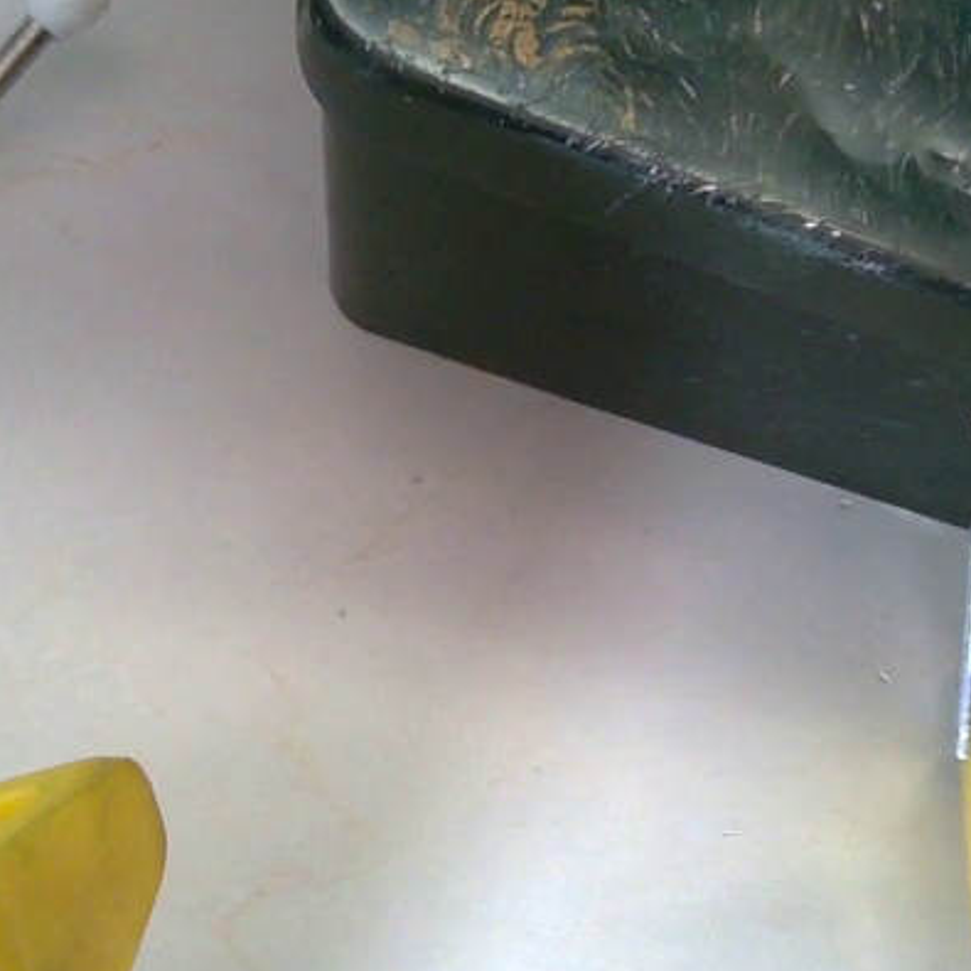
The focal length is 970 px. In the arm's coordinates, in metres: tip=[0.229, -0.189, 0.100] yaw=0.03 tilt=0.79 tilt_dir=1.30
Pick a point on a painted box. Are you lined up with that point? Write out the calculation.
Painted box: pixel (773, 79)
Going straight down, the gripper lands at: (501, 779)
Offset right in the picture ≈ 0.018 m
Offset up in the picture ≈ 0.087 m
Picture right, in the arm's axes = (cos(yaw), sin(yaw)) = (cos(0.03), sin(0.03)) = (1.000, 0.030)
Picture up, in the arm's axes = (-sin(yaw), cos(yaw)) = (-0.030, 1.000)
Move = offset right × picture right + offset up × picture up = 0.018 × (1.000, 0.030) + 0.087 × (-0.030, 1.000) = (0.015, 0.088) m
New position = tip + move = (0.229, -0.189) + (0.015, 0.088) = (0.244, -0.101) m
Distance to move = √(0.015² + 0.088²) = 0.089 m
Lined up (within 0.02 m)? 0.089 ≥ 0.02, so no
